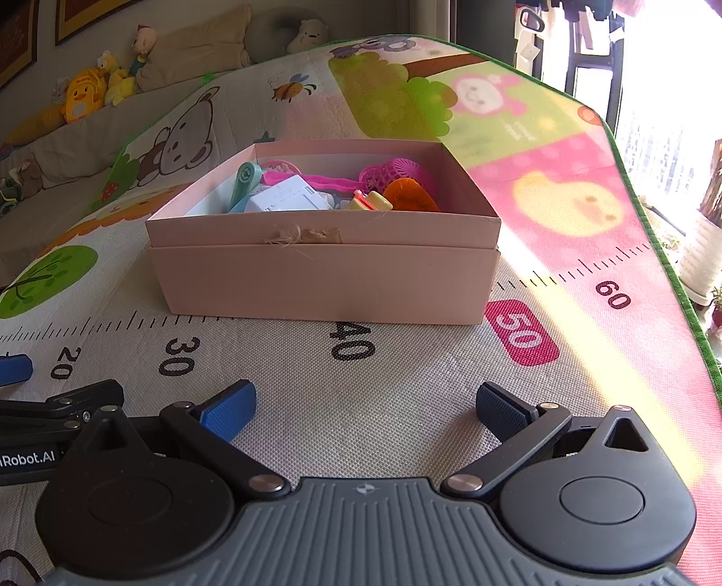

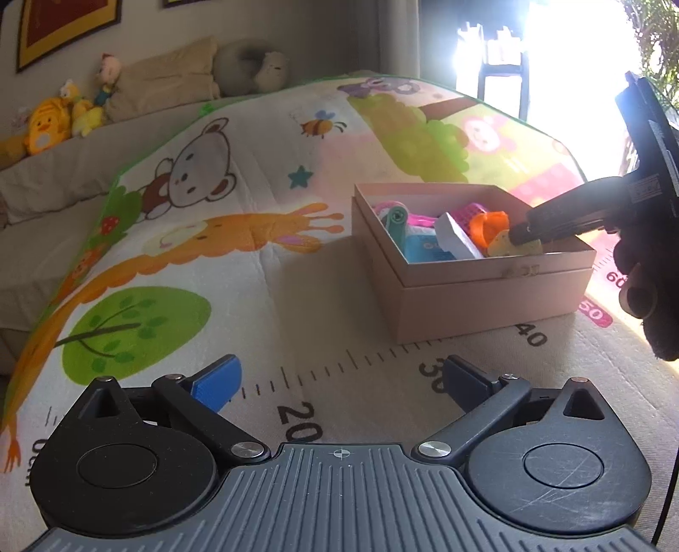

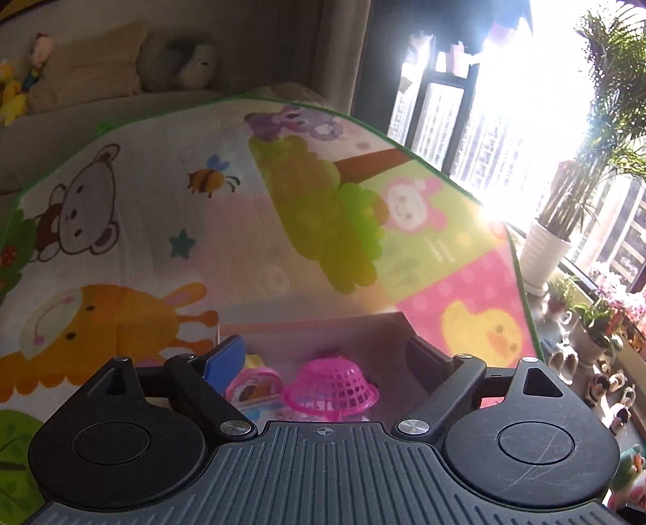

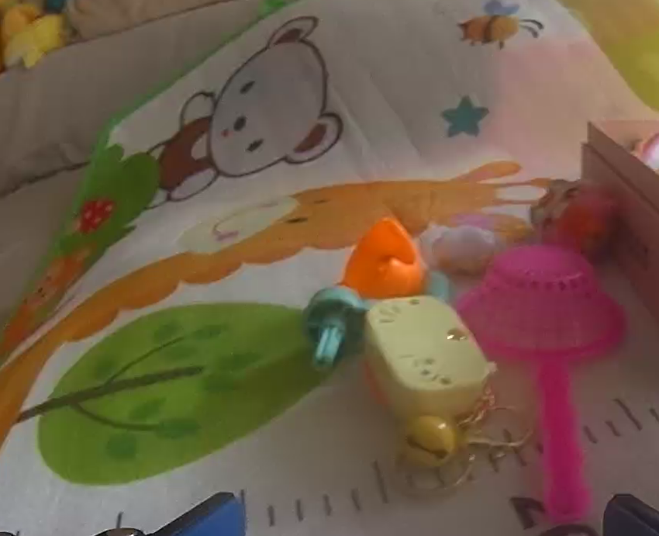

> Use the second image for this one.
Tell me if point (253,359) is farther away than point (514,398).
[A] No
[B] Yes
[B] Yes
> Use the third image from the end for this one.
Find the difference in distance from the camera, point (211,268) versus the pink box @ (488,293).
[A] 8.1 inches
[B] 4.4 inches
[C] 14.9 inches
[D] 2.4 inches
[B] 4.4 inches
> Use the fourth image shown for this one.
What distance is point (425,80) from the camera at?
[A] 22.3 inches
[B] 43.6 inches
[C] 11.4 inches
[A] 22.3 inches
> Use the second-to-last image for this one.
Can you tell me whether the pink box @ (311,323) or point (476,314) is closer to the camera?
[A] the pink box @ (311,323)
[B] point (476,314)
[A] the pink box @ (311,323)
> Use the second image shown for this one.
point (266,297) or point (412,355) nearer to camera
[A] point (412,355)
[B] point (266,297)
[A] point (412,355)
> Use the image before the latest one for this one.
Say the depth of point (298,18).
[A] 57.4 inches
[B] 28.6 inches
[B] 28.6 inches
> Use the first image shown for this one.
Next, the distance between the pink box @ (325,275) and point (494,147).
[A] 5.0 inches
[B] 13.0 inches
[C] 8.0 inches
[B] 13.0 inches
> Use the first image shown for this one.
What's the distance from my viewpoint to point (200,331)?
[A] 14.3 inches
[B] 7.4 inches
[B] 7.4 inches
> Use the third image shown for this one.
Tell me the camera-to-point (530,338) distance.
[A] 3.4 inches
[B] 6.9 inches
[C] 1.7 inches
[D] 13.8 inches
[D] 13.8 inches
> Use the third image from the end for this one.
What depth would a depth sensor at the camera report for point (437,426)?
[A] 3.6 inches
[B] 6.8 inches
[B] 6.8 inches
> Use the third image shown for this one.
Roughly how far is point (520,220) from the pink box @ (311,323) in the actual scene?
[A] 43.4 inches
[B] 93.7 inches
[B] 93.7 inches
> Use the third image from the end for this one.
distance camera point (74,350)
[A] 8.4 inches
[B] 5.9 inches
[A] 8.4 inches
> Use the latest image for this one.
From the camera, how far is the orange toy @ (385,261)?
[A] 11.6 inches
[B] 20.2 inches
[A] 11.6 inches
